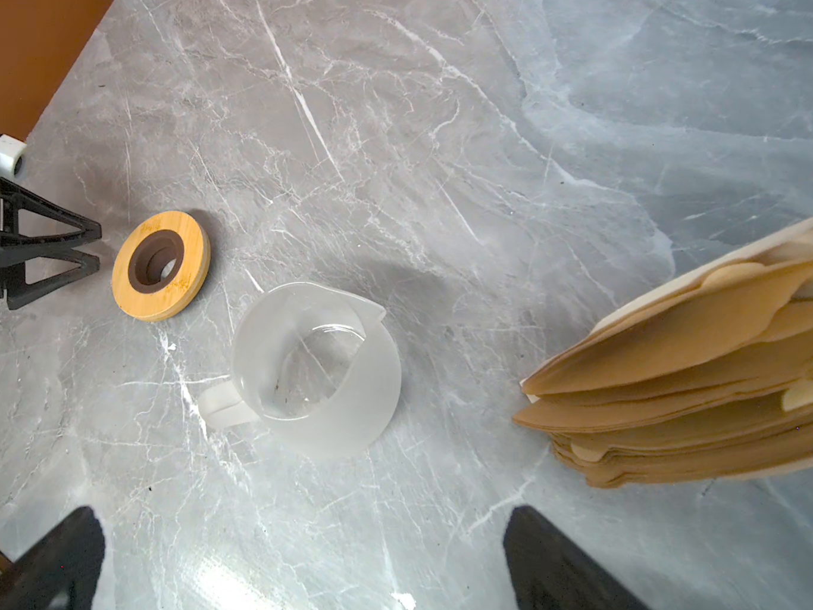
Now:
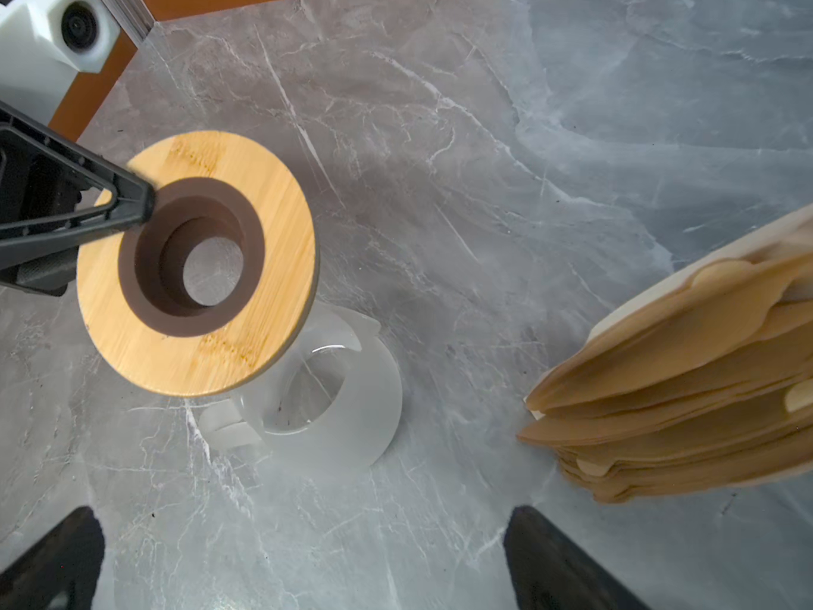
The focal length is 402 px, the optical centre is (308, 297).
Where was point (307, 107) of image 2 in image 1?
[304, 69]
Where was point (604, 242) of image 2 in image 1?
[607, 227]
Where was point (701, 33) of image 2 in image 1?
[717, 8]
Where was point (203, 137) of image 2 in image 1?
moved
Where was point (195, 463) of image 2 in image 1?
[191, 438]
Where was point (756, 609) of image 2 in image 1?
[726, 581]
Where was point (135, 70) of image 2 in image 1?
[116, 18]
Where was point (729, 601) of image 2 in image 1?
[703, 574]
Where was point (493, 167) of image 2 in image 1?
[498, 144]
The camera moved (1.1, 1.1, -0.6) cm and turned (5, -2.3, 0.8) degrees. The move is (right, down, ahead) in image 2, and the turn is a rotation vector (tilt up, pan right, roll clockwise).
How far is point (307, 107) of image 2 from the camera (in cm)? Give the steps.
In image 1: (304, 69)
Lens distortion: small, but non-square pixels can throw off triangulation
Depth by eye ~ 45.4 cm
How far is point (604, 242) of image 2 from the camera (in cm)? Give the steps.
In image 1: (607, 227)
Lens distortion: small
Corrected for the turn = (607, 227) rotated by (-5, 2.3, -0.8) degrees = (628, 257)
Shift in x = 628 - 604 = 24 px
Pixels from centre = 628 - 308 = 320 px
Depth = (focal length * move right - pixels from centre * move ahead) / shift = (402 * 1.1 - 320 * (-0.6)) / 24 = (442.2 - (-192)) / 24 = 634.2 / 24 = 26.4 cm
